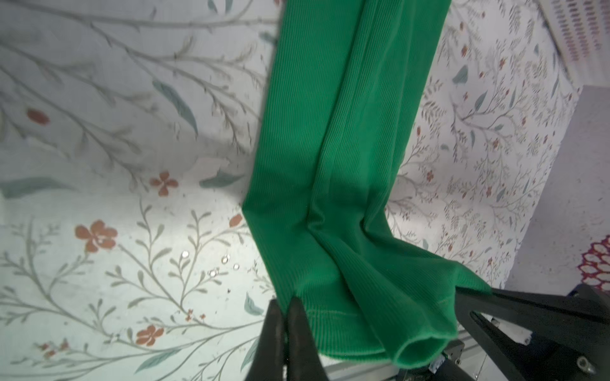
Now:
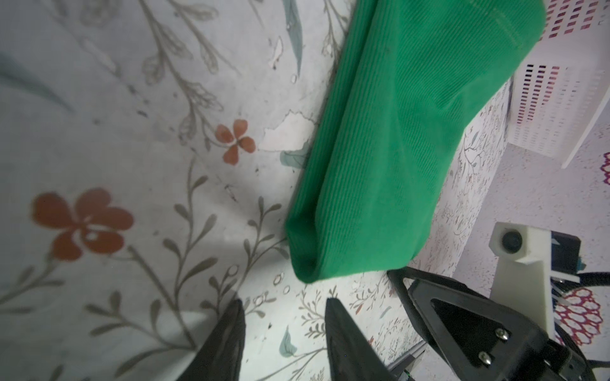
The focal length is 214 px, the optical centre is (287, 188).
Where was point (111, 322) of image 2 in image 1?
[122, 281]
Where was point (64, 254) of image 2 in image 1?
[94, 250]
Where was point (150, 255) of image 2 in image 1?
[133, 248]
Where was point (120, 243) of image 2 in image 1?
[117, 243]
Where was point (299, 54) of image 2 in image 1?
[196, 123]
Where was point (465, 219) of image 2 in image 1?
[512, 188]
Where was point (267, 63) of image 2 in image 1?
[174, 138]
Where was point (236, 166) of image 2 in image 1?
[171, 196]
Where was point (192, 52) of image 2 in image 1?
[128, 150]
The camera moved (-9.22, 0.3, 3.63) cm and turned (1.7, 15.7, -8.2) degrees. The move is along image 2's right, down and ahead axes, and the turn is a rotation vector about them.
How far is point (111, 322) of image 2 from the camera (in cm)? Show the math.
Match in image 1: (122, 281)
Lens distortion: small, but non-square pixels can throw off triangulation
Depth by eye: about 6.5 cm
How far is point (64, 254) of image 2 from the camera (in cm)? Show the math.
Match in image 1: (94, 250)
Lens distortion: small
Without the rotation = (94, 250) rotated by (-1.7, -15.7, 8.2) degrees = (-67, 238)
Shift in x = -67 - 64 = -131 px
Pixels from centre = -67 - 287 = -354 px
Depth = (focal length * move right - pixels from centre * move ahead) / shift = (214 * (-9.22) - (-354) * 3.63) / (-131) = (-1973.08 - (-1285.02)) / (-131) = -688.06 / (-131) = 5.3 cm
